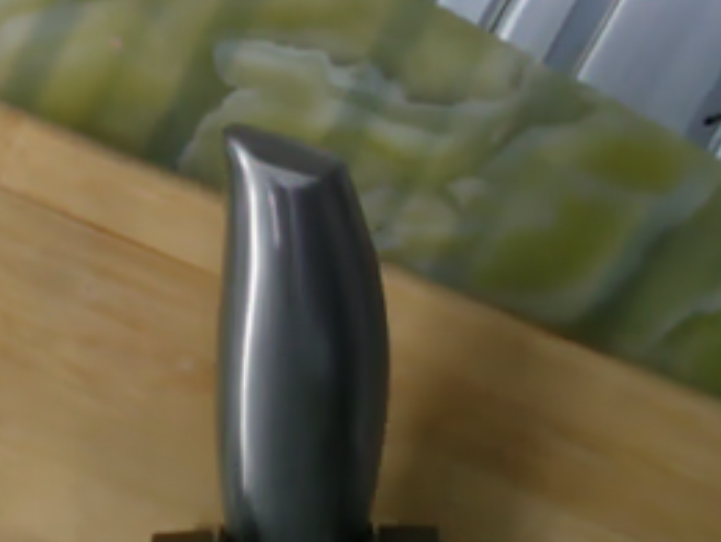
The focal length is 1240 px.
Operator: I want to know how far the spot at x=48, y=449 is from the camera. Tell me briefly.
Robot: Roughly 315 mm.
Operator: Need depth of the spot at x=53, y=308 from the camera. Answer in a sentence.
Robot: I'd estimate 310 mm.
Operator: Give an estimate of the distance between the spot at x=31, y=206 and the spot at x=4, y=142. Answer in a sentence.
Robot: It comes to 17 mm.
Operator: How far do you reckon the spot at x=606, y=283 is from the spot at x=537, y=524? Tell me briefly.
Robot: Approximately 63 mm.
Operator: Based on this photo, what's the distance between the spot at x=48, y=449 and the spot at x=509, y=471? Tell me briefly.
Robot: ~115 mm
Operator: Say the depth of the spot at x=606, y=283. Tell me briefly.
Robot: Somewhere near 322 mm.
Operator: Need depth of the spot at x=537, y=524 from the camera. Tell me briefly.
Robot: Estimated at 314 mm.
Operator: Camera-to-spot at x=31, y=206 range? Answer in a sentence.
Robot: That's 306 mm.
